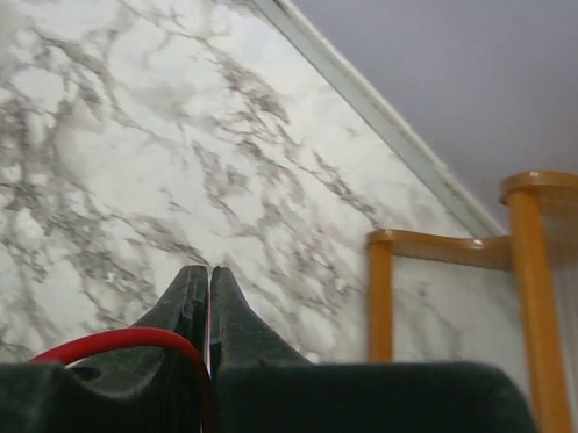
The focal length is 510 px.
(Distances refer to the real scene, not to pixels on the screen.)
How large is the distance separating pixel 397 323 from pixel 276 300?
0.11 metres

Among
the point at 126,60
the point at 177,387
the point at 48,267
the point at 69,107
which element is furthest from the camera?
the point at 126,60

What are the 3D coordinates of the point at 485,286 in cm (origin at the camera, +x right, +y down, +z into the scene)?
(18.7, 6.7, 51.0)

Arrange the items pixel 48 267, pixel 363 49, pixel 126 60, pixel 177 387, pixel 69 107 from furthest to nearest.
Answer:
pixel 363 49 → pixel 126 60 → pixel 69 107 → pixel 48 267 → pixel 177 387

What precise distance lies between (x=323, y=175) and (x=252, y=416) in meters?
0.48

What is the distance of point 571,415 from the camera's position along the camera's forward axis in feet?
1.05

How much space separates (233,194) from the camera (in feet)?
1.56

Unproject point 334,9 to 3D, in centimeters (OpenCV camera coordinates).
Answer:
(4.7, -22.1, 54.4)

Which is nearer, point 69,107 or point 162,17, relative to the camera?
point 69,107

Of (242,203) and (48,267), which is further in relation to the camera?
(242,203)

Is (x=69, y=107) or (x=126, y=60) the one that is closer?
(x=69, y=107)

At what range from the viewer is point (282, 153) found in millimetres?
507

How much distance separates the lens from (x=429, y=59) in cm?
49.5

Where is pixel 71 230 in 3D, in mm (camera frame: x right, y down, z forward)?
(-191, 12, 424)

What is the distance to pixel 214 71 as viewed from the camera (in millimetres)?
521

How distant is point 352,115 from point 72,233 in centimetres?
30.9

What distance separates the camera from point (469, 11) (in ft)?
1.43

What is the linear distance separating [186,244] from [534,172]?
0.903 feet

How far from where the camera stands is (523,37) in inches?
16.33

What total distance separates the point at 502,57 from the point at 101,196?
14.33 inches

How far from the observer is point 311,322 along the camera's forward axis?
1.488 ft

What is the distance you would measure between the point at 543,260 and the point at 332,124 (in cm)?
25.6

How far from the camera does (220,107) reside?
0.51 meters
